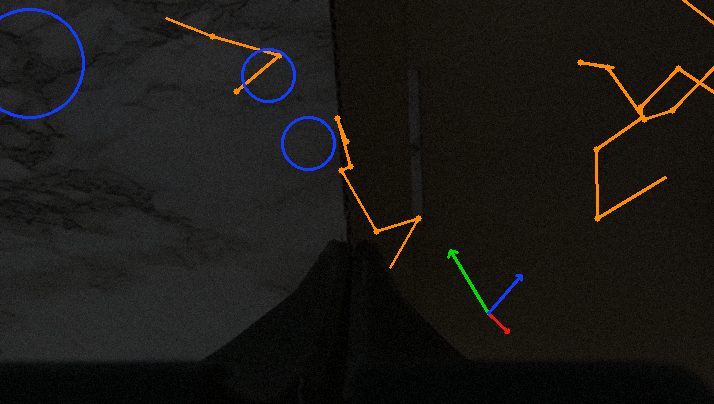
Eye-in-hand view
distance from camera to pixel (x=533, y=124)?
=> 17.9 cm
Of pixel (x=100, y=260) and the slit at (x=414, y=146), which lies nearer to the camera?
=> The slit at (x=414, y=146)
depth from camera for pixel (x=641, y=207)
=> 18.2 cm
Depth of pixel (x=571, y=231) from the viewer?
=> 18.9 cm
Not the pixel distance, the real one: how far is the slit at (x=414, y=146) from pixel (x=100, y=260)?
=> 12.0 cm
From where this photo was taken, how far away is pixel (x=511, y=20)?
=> 16.9 cm
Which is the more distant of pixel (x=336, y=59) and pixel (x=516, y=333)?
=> Pixel (x=516, y=333)
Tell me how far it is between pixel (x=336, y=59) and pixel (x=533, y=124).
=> 6.5 cm
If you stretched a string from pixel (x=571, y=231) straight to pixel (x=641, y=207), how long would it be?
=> 2.2 cm
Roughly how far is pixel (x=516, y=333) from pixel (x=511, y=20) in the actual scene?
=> 10.1 cm
